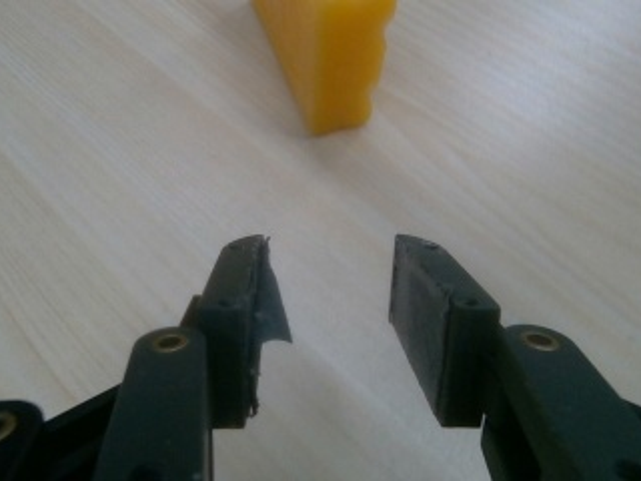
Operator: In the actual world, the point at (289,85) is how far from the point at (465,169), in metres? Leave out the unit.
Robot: 0.091
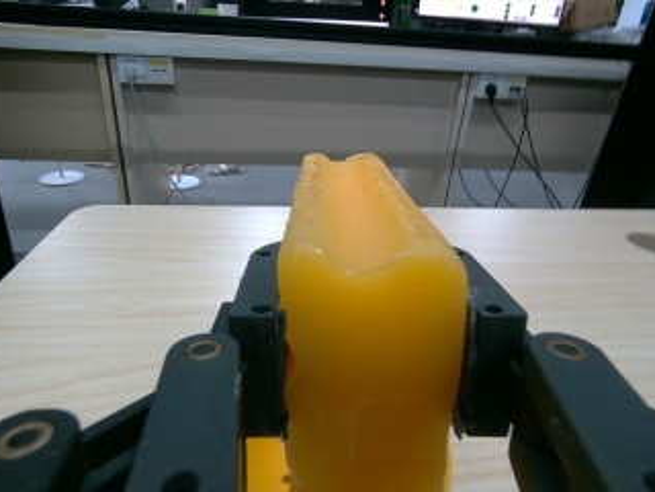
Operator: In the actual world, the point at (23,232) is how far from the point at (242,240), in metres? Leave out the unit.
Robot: 1.474
